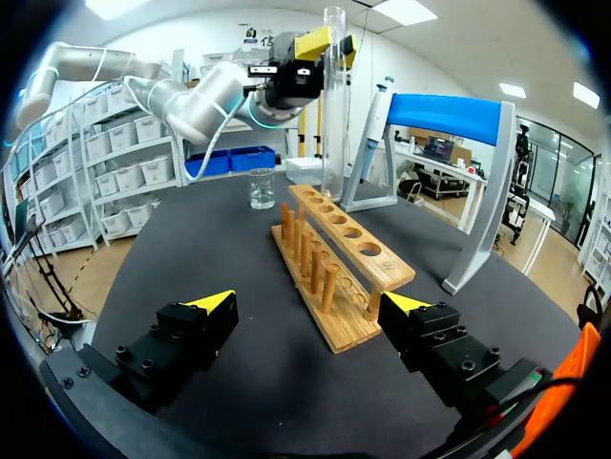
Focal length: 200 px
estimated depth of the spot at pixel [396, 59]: 221.8 centimeters.
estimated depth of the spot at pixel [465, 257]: 20.3 centimeters.
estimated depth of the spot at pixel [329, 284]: 17.1 centimeters.
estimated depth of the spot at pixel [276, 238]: 32.3 centimeters.
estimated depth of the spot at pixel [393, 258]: 15.9 centimeters.
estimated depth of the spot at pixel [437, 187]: 266.5 centimeters.
